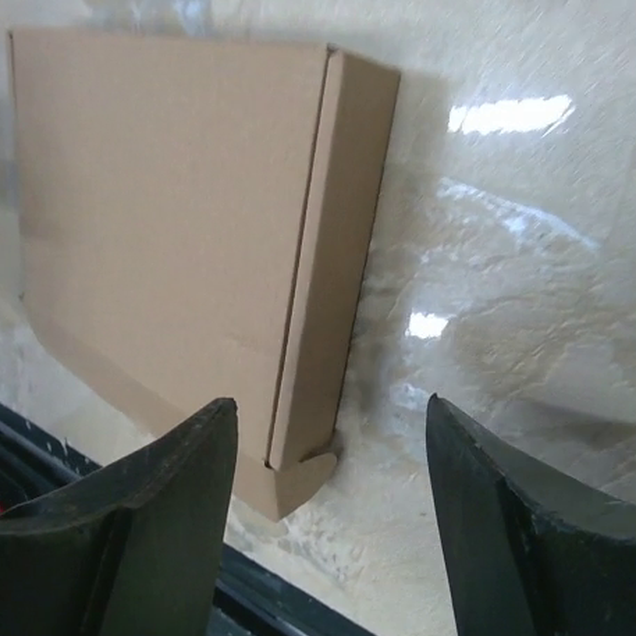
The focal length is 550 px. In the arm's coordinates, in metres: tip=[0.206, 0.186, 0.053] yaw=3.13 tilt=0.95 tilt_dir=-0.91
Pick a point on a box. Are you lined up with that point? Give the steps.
Box: pixel (201, 174)
Going straight down, the gripper lands at: (416, 378)
Error right in the image ≈ -0.062 m
Error up in the image ≈ 0.066 m
Image right, in the arm's axes = (cos(yaw), sin(yaw)) = (cos(3.13), sin(3.13)) = (-1.000, 0.012)
Image up, in the arm's axes = (-sin(yaw), cos(yaw)) = (-0.012, -1.000)
Move = error right × image right + error up × image up = -0.062 × (-1.000, 0.012) + 0.066 × (-0.012, -1.000) = (0.061, -0.067) m
Target = tip + move = (0.206, 0.186) + (0.061, -0.067) = (0.267, 0.119) m
Length of the move = √(0.061² + (-0.067)²) = 0.091 m
Lined up (within 0.02 m)? 0.091 ≥ 0.02, so no
